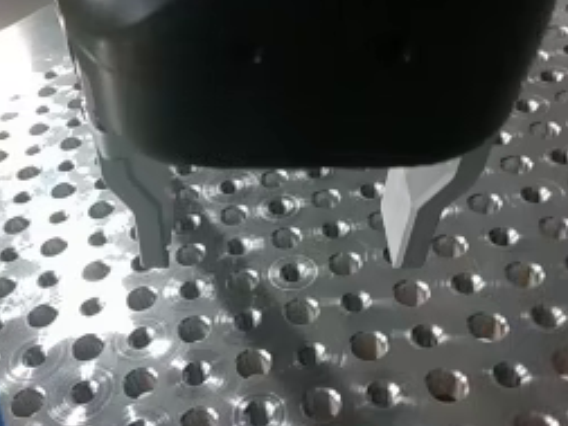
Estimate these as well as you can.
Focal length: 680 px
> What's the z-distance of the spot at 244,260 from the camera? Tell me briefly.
19.3 cm, roughly.
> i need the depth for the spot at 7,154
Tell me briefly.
About 25.0 cm.
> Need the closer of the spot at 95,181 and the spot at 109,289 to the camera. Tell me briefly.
Going with the spot at 109,289.
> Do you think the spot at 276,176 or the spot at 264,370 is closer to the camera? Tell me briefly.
The closer one is the spot at 264,370.
